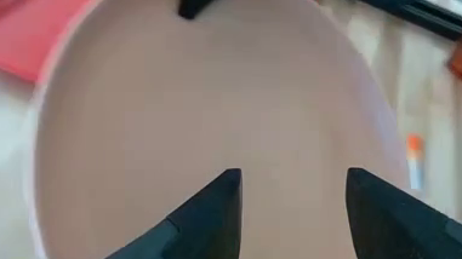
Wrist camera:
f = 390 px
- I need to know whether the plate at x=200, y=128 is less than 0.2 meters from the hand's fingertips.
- Yes.
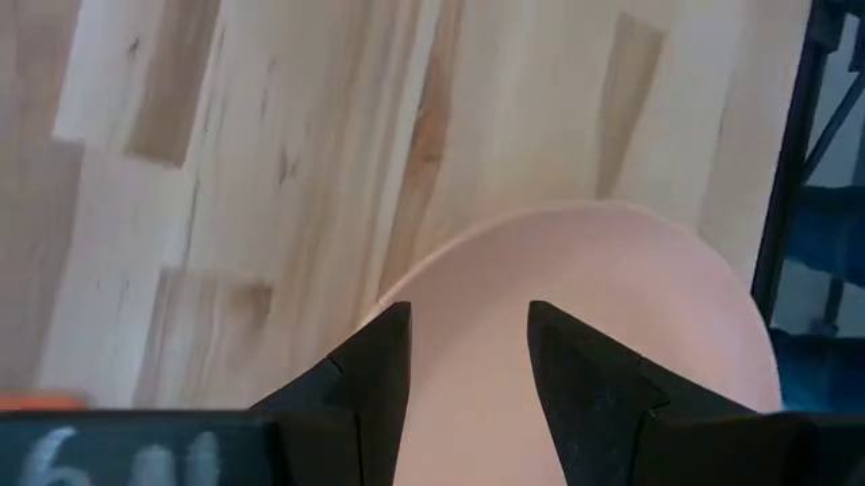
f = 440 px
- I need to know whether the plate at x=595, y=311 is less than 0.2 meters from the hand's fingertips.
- Yes.
